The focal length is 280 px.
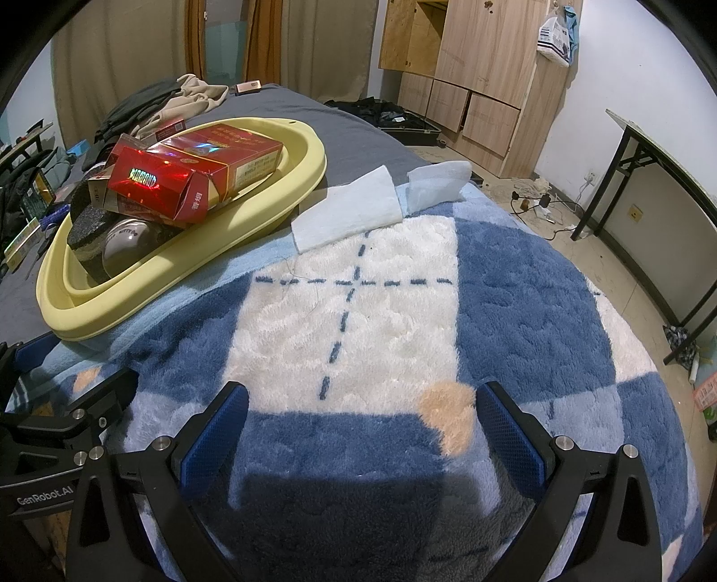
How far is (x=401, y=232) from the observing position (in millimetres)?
184

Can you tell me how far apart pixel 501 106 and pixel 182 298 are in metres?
1.84

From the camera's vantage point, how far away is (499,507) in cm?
8.9

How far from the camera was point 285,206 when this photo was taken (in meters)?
0.18

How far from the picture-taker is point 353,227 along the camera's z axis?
0.597 ft

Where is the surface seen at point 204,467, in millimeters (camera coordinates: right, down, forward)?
(-47, 51, 70)

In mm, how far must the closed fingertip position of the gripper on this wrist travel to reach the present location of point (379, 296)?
52

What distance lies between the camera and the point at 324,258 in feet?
0.56

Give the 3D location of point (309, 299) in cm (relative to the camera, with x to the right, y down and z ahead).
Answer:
(-2.4, -0.3, 15.5)

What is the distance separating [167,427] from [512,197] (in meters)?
1.68

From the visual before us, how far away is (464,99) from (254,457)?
2015 mm

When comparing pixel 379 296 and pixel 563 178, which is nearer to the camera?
pixel 379 296

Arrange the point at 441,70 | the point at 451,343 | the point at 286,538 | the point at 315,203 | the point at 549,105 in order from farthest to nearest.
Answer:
the point at 441,70
the point at 549,105
the point at 315,203
the point at 451,343
the point at 286,538

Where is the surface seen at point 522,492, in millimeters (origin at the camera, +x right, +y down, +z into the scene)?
(55, 61, 64)

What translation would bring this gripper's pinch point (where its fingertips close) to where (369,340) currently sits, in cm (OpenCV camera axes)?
(0.7, -1.9, 1.2)

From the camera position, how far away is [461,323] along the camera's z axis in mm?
147

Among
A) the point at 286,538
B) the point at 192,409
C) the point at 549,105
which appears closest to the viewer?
the point at 286,538

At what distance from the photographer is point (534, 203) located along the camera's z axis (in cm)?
126.6

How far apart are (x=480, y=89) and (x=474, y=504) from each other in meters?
1.96

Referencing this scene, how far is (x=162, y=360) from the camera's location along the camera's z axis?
4.92 inches

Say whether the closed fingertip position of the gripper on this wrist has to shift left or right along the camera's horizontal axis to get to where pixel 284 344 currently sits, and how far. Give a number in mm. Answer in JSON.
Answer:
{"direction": "left", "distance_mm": 36}

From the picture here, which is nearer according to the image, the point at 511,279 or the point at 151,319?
the point at 151,319

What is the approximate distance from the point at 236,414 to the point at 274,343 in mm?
46

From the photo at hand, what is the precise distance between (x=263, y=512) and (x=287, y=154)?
26.3cm

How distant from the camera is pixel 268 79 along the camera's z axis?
1384 mm

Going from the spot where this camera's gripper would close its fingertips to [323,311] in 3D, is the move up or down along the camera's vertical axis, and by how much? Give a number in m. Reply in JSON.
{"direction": "up", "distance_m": 0.033}

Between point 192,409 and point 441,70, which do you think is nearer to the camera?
point 192,409
